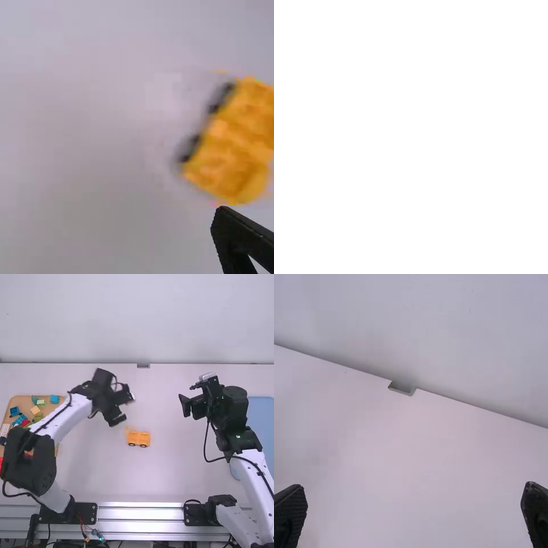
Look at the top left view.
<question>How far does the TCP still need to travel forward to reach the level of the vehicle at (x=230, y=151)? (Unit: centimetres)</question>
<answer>8.0 centimetres</answer>
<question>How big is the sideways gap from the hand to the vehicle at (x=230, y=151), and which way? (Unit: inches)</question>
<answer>right by 3.9 inches</answer>
